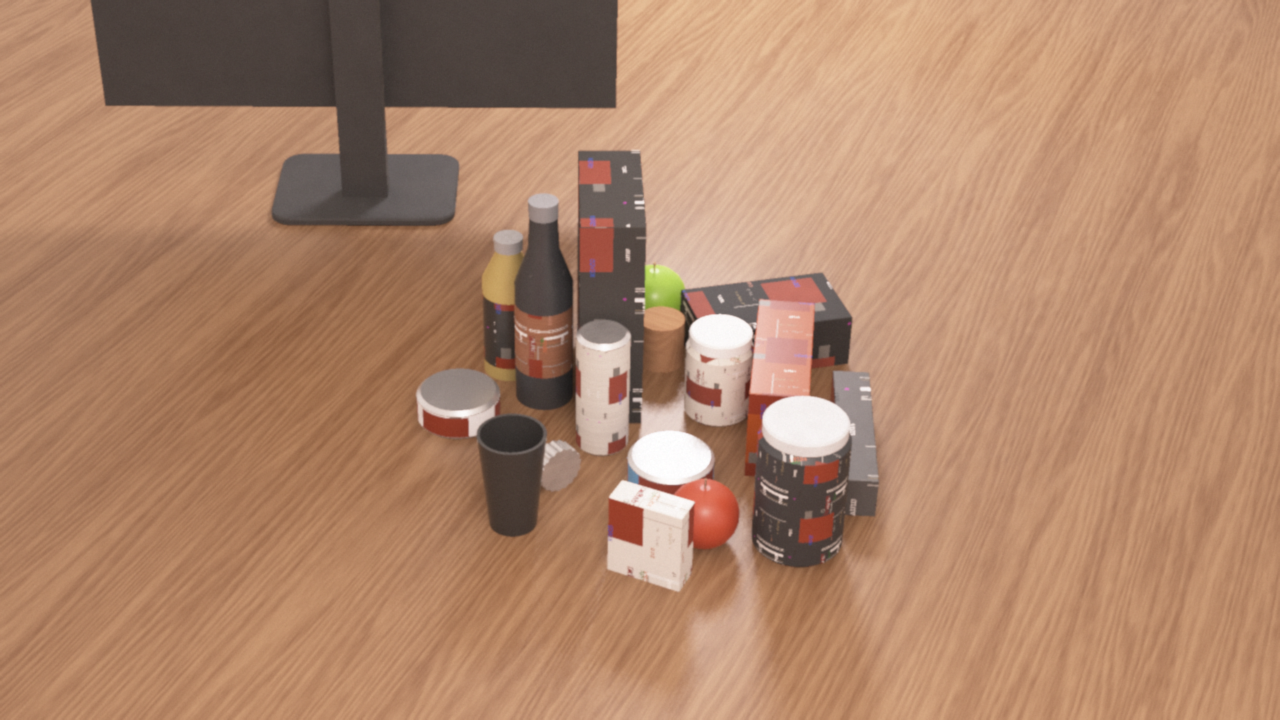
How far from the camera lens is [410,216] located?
2.360 meters

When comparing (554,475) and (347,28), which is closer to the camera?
(554,475)

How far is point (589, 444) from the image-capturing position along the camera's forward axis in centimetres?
197.2

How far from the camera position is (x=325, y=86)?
7.686ft

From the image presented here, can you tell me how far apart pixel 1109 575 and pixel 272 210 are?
109.2cm

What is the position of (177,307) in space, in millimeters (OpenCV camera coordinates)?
(-515, -58, 2197)

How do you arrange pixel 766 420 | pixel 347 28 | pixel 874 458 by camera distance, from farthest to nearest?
1. pixel 347 28
2. pixel 874 458
3. pixel 766 420

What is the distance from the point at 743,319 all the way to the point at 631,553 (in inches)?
14.75

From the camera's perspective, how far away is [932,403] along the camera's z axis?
2072mm

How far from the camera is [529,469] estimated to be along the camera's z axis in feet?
5.985

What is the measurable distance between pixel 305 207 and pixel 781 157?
23.98 inches

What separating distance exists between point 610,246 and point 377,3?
53.6 centimetres

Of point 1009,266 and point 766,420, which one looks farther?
point 1009,266

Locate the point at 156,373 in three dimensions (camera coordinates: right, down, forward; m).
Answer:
(-0.512, 0.014, 2.088)

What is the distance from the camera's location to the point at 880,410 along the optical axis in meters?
2.059

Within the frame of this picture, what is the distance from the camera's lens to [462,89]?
235.1 centimetres

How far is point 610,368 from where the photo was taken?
191.9cm
